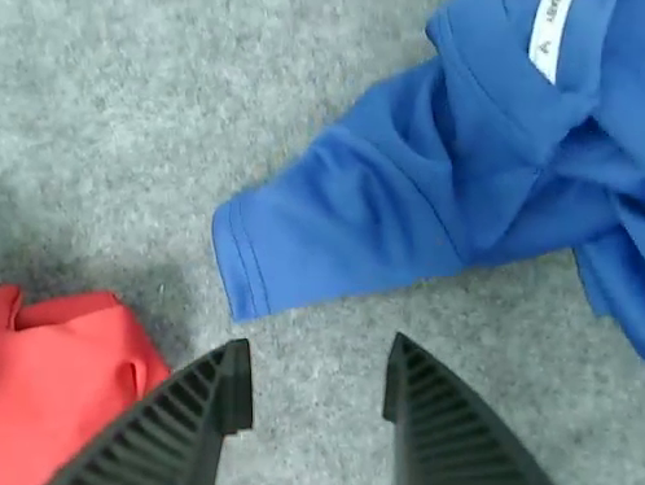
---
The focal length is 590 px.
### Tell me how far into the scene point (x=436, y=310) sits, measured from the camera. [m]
0.242 m

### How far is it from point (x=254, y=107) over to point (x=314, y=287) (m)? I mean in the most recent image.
0.076 m

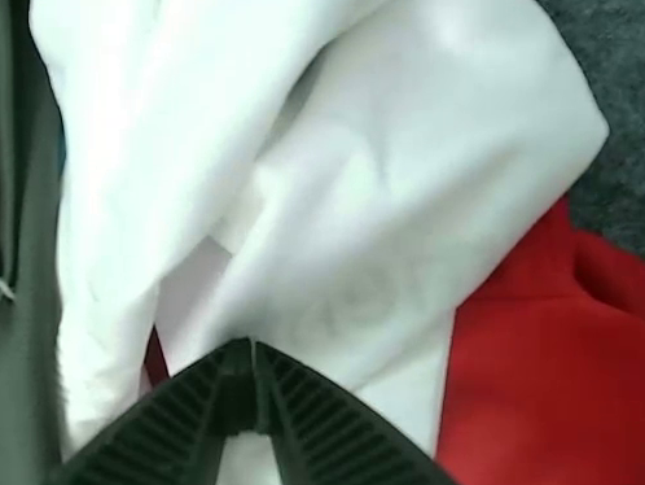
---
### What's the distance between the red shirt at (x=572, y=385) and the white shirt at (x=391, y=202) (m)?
0.066 m

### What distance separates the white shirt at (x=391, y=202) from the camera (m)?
0.124 m

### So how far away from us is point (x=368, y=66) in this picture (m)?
0.124 m

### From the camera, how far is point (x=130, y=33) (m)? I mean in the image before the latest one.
0.234 m

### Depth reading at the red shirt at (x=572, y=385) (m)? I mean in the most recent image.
0.146 m

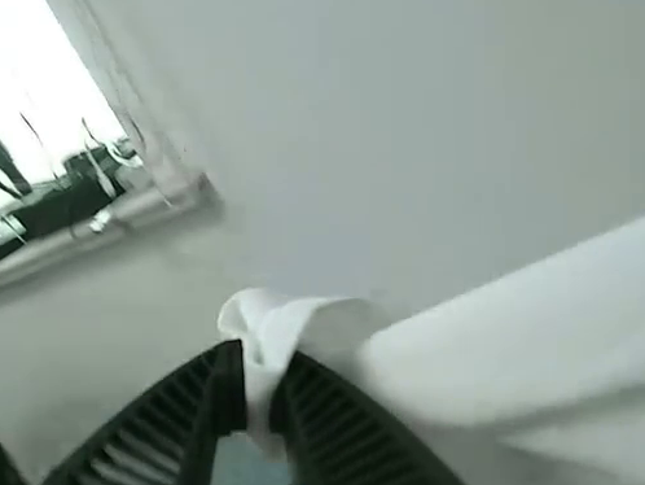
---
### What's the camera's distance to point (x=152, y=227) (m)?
0.640 m

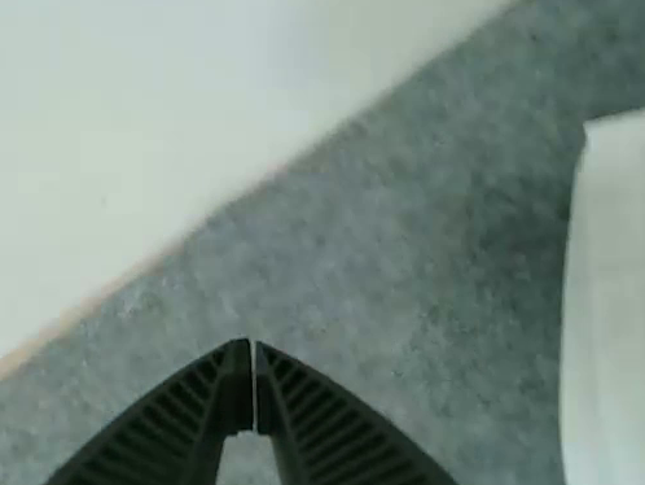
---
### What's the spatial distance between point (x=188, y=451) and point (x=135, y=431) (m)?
0.011 m

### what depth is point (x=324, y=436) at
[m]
0.101 m

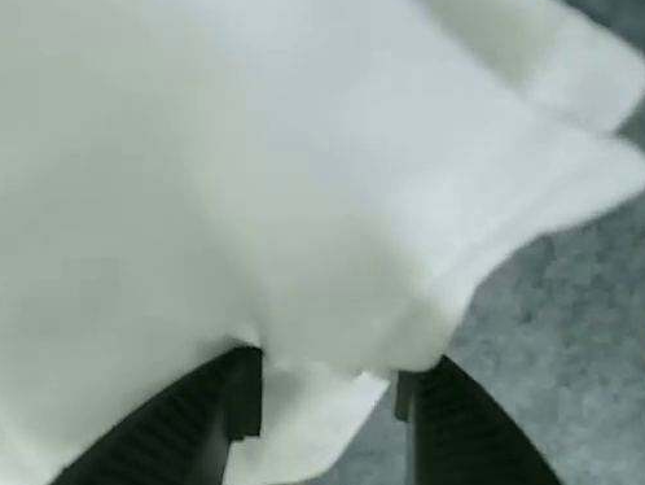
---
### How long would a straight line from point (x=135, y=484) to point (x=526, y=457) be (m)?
0.066 m

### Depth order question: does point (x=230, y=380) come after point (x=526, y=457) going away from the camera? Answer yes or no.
Yes

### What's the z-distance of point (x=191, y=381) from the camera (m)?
0.125 m

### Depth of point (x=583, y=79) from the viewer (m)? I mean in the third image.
0.471 m

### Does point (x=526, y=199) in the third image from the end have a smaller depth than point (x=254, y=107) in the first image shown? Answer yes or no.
No

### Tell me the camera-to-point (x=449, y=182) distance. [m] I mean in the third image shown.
0.536 m

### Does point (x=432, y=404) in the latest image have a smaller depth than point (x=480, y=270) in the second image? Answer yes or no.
Yes

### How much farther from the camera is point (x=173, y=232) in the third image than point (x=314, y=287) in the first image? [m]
0.402 m

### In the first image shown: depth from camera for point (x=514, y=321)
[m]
0.244 m

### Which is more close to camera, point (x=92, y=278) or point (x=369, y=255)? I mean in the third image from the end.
Point (x=369, y=255)

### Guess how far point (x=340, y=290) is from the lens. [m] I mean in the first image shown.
0.236 m

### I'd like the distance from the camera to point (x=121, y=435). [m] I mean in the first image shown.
0.096 m

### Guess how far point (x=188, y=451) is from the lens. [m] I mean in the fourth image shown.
0.094 m

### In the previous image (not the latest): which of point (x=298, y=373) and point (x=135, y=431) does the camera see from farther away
Point (x=298, y=373)

